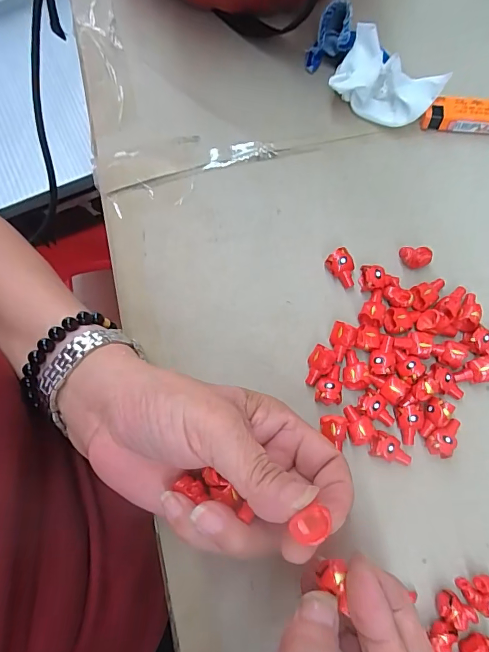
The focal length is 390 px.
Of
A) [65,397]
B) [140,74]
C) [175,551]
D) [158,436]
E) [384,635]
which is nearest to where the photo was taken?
[384,635]

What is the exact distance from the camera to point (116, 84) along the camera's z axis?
0.34 m

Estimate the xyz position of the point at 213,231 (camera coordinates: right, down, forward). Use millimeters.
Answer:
(-19, -64, 291)

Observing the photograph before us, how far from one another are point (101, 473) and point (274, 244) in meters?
0.18

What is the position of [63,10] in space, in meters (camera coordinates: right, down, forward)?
(-0.154, -0.272, 0.407)

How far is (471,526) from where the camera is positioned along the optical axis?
0.694 ft

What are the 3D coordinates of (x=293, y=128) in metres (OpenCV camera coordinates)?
(0.040, -0.145, 0.313)

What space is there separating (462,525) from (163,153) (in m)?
0.33

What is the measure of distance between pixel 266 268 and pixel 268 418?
0.396 feet

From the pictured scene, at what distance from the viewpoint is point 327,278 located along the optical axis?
270mm

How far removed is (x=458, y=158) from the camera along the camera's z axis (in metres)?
0.29

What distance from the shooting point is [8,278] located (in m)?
0.26

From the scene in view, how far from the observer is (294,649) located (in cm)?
13.3

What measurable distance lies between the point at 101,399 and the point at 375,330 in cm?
16.4

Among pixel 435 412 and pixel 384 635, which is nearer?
pixel 384 635

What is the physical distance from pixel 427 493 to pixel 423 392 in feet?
0.21

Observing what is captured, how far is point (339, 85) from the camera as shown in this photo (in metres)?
0.29

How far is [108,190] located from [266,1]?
184mm

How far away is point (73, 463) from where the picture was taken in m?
0.25

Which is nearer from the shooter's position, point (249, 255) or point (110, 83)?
point (249, 255)

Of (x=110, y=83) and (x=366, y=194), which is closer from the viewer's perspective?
(x=366, y=194)

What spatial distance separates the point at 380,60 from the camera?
0.29 m

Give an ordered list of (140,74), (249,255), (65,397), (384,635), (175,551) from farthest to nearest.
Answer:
(140,74), (249,255), (175,551), (65,397), (384,635)
